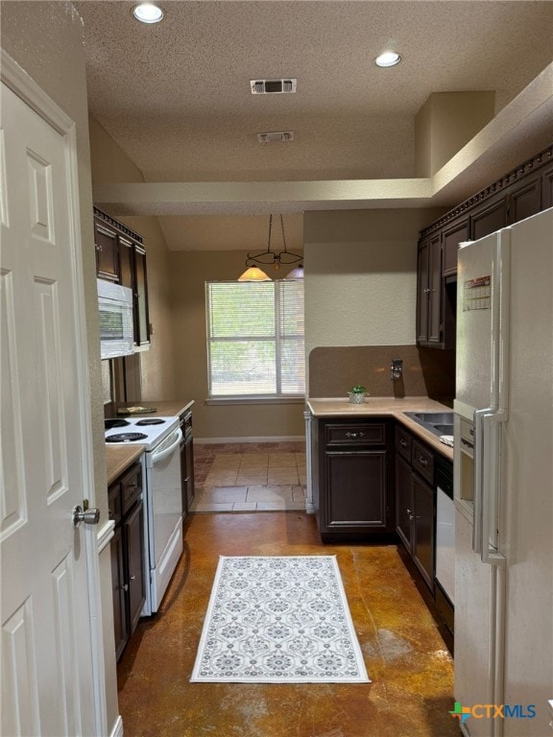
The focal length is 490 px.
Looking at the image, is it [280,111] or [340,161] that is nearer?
[280,111]

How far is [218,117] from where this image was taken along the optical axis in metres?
3.51

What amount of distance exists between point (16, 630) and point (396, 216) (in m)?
3.74

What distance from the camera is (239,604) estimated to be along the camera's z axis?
9.14 feet

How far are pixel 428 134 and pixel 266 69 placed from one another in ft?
4.05

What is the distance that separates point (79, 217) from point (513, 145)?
2096 mm

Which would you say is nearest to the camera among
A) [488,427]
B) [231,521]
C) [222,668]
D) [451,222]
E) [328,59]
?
[488,427]

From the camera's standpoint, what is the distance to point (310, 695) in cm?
208

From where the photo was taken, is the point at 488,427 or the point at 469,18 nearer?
the point at 488,427

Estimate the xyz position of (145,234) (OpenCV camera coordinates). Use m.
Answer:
(-1.39, -1.42, 5.21)

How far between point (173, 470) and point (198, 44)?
2.43 meters

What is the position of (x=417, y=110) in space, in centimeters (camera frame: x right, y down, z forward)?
(100, -183, 350)

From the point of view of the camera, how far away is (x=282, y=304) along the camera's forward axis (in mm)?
6746

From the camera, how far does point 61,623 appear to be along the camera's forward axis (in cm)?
141

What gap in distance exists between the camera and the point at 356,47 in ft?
8.56

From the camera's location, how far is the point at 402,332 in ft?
13.5

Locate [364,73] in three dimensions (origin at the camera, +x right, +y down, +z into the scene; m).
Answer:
(0.52, -1.74, 2.90)

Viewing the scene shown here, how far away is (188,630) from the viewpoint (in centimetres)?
257

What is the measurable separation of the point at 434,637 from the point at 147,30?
336 cm

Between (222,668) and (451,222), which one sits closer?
(222,668)

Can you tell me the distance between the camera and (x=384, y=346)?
4141mm

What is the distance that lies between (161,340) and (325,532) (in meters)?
3.34

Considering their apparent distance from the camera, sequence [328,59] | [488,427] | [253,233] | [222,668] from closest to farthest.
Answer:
[488,427]
[222,668]
[328,59]
[253,233]
